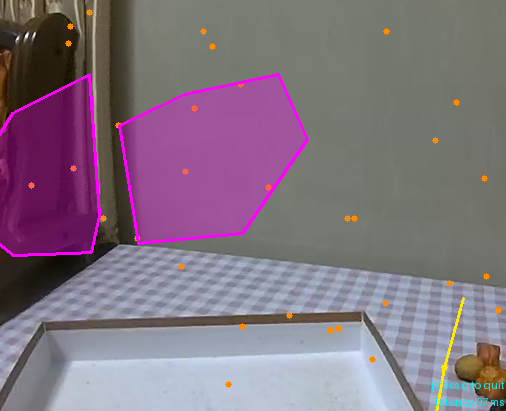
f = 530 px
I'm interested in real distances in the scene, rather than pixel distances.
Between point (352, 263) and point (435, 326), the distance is twenty-three centimetres.
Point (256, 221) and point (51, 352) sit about forty-three centimetres from each other.
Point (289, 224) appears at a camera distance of eighty-three centimetres.
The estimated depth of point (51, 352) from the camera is fifty centimetres.
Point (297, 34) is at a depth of seventy-seven centimetres.
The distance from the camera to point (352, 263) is eighty centimetres.
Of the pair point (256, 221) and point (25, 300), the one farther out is point (256, 221).
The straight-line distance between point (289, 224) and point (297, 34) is twenty-nine centimetres.
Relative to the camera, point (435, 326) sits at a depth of fifty-eight centimetres.
